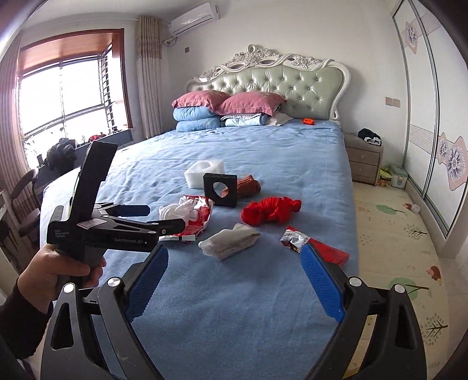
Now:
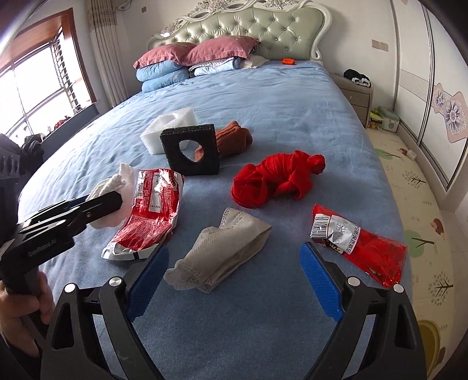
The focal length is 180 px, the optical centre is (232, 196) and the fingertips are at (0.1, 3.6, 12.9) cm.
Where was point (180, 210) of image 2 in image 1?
[209, 221]
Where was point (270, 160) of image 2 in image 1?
[265, 200]
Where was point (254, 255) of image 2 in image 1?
[248, 246]
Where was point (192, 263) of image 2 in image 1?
[215, 239]
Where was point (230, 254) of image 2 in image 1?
[235, 240]
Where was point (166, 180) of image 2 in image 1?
[203, 202]
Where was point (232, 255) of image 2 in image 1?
[235, 243]
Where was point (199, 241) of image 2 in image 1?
[220, 232]
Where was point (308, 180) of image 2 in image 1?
[287, 213]
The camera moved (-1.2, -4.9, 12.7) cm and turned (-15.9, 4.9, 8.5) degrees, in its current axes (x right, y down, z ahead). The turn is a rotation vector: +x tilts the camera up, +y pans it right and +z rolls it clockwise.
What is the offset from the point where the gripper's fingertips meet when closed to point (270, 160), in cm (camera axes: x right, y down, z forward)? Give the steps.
In image 1: (265, 200)
Lens distortion: small
With the camera's turn undone = (265, 200) rotated by (15.9, -4.9, -8.5) degrees = (247, 145)
Parallax in x = 247 - 270 = -23 px
Pixels from centre = 247 - 232 = 15 px
Depth = (focal length * move right - pixels from centre * move ahead) / parallax = (180 * (-1.2) - 15 * 12.7) / (-23) = (-216 - 190.5) / (-23) = -406.5 / (-23) = 17.7 cm
Right of the camera ~ 3.8 cm
Down from the camera ~ -3.7 cm
From the fingertips = (right, down, depth) - fingertips = (3.8, -3.7, 17.7) - (0.1, 3.6, 12.9) = (3.7, -7.3, 4.8) cm
If I closed now, would that point be between the fingertips? no
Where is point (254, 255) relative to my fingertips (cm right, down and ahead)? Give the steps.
In image 1: (248, 246)
Lens distortion: small
With the camera's turn undone = (248, 246) rotated by (15.9, -4.9, -8.5) degrees = (236, 193)
Parallax in y = 193 - 255 = -62 px
Pixels from centre = 193 - 196 = -3 px
Depth = (focal length * move down - pixels from centre * move ahead) / parallax = (180 * (-4.9) - (-3) * 12.7) / (-62) = (-882 - (-38.1)) / (-62) = -843.9 / (-62) = 13.6 cm
Right of the camera = (x - centre x) * depth / focal length = (254 - 232) * 13.6 / 180 = 1.7 cm
Down from the camera = (y - centre y) * depth / focal length = (255 - 196) * 13.6 / 180 = 4.5 cm
From the fingertips = (right, down, depth) - fingertips = (1.7, 4.5, 13.6) - (0.1, 3.6, 12.9) = (1.6, 0.9, 0.7) cm
If I closed now, would that point be between the fingertips? maybe
